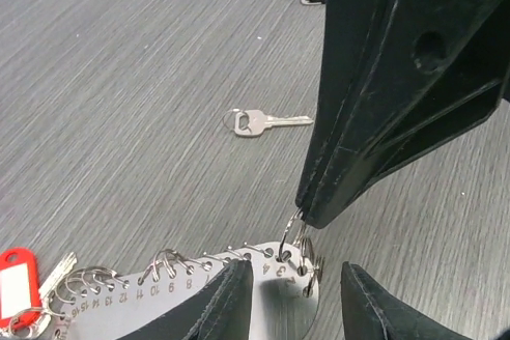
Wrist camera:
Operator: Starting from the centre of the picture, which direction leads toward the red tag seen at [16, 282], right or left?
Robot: left
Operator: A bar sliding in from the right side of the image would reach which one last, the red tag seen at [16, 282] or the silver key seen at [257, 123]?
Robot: the red tag
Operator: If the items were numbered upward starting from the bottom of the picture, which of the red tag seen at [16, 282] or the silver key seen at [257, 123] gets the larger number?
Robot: the silver key
